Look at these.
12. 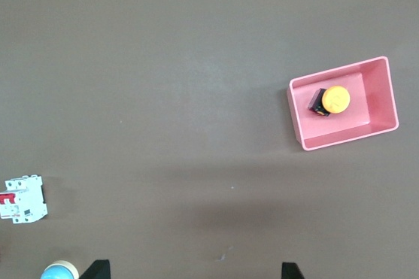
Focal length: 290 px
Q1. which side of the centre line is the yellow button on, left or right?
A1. right

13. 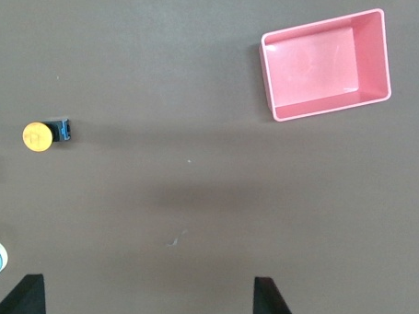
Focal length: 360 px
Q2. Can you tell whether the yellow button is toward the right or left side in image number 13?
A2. left

